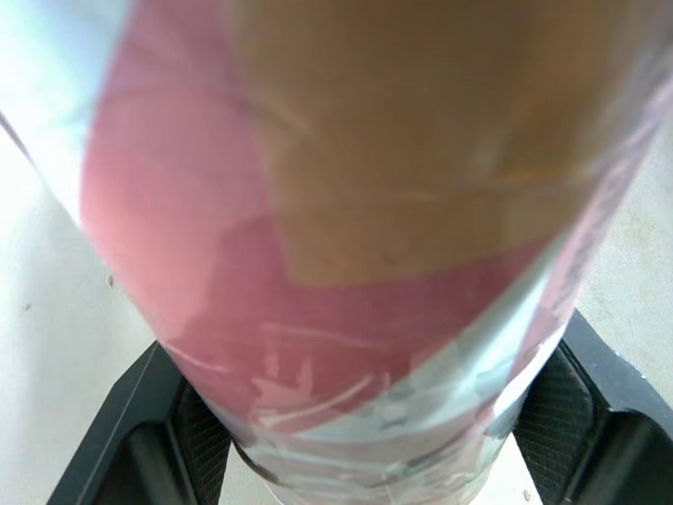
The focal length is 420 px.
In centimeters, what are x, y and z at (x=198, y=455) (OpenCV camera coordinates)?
(-2.3, 3.4, 6.8)

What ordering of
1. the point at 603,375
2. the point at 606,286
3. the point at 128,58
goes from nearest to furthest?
1. the point at 128,58
2. the point at 603,375
3. the point at 606,286

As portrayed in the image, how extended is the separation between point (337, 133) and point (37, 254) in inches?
6.06

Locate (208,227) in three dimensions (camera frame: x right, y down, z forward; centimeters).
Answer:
(-1.4, -0.3, 4.6)

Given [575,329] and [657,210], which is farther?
[657,210]

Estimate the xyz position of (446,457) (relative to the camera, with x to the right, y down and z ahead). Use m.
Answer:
(0.017, 0.032, 0.064)

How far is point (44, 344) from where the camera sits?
0.138m

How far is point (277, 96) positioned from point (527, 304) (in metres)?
0.042

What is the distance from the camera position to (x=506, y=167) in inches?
1.72

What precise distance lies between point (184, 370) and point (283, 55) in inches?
1.92

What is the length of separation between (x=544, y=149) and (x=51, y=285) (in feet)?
0.524

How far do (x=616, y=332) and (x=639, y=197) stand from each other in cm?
4.2

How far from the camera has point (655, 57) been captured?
4.4 centimetres

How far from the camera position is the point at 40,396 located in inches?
5.24

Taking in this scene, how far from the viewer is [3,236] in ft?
0.497

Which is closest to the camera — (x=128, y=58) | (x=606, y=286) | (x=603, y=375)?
(x=128, y=58)

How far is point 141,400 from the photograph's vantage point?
6.4cm

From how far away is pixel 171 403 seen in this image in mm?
63

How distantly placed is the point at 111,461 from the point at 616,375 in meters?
0.075

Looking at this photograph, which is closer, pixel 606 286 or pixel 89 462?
pixel 89 462

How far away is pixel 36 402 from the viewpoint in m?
0.133

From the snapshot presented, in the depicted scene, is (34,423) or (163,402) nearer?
(163,402)

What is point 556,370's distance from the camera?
6.6cm
